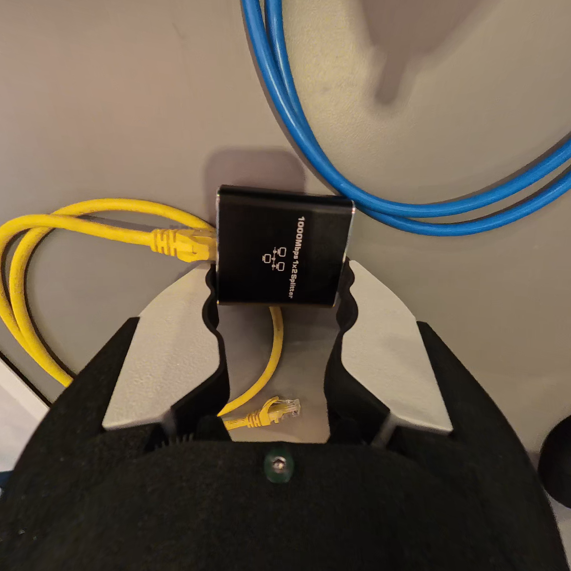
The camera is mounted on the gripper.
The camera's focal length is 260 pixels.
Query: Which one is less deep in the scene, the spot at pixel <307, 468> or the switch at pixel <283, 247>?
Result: spot at pixel <307, 468>
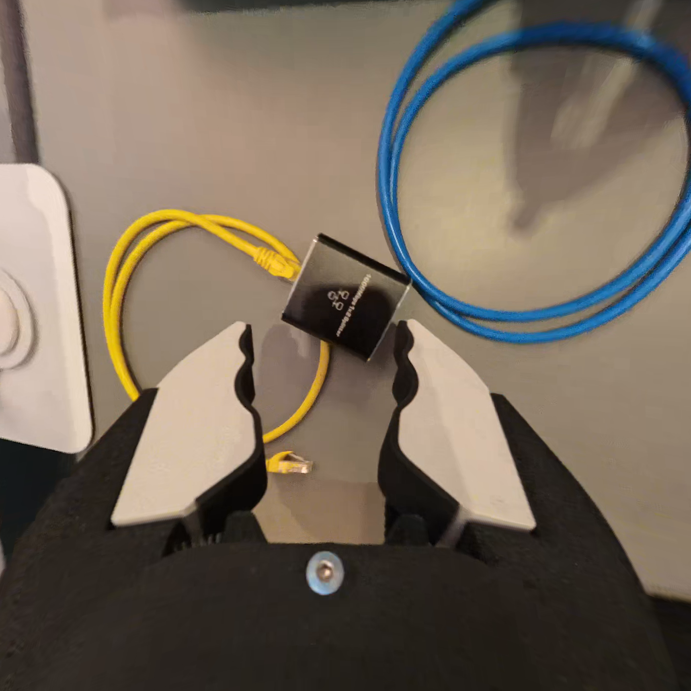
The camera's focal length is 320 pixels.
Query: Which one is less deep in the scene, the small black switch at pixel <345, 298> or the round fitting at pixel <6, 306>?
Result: small black switch
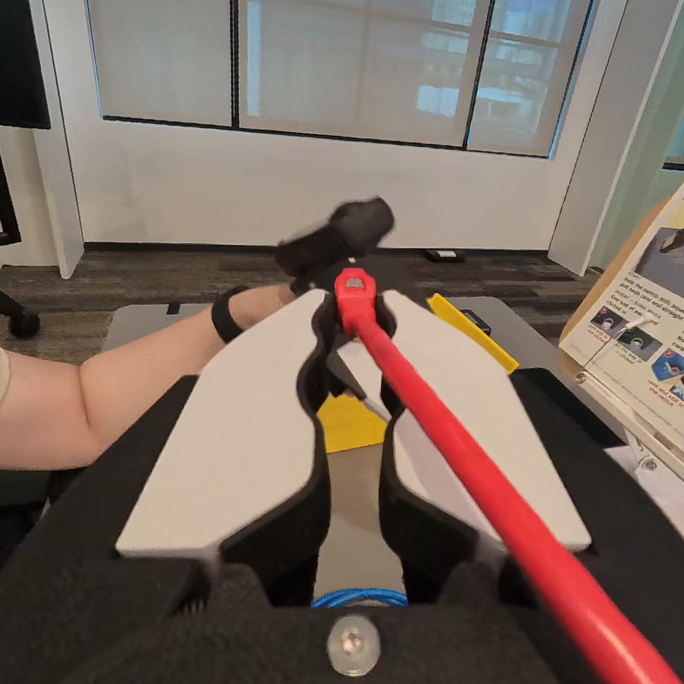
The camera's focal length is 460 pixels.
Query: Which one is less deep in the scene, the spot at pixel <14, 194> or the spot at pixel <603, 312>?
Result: spot at pixel <603, 312>
